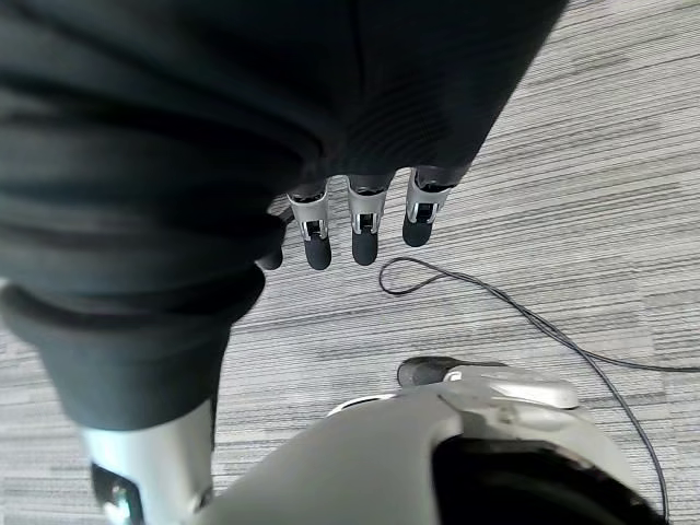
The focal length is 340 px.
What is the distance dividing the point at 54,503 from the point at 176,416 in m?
1.216

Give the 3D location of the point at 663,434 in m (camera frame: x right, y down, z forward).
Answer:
(0.484, 0.229, 0.501)

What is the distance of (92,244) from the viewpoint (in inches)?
1.76

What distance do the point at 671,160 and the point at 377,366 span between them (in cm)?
57.9

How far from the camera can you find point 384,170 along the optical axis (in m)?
0.106

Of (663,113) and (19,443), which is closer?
(663,113)

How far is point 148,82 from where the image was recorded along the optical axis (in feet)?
0.130

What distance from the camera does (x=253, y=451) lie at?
2.303ft

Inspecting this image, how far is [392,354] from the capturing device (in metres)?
0.634

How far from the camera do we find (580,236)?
0.565 metres

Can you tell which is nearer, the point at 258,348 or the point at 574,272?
the point at 574,272

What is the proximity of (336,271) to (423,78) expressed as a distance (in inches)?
24.31

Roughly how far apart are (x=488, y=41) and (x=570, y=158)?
66.1 cm

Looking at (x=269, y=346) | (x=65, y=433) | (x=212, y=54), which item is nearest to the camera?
(x=212, y=54)

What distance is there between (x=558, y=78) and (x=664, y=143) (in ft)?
0.657

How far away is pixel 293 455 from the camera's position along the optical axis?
0.354ft

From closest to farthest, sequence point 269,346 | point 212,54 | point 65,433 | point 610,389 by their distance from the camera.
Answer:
point 212,54 < point 610,389 < point 269,346 < point 65,433

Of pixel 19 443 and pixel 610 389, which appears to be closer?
pixel 610 389

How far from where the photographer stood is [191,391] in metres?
0.065

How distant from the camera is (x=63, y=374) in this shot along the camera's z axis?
54 millimetres

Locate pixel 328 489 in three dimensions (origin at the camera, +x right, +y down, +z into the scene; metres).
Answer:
(-0.001, 0.057, 0.095)

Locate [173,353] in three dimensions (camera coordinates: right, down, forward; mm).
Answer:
(-26, 12, 56)

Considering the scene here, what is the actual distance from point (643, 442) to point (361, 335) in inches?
17.90
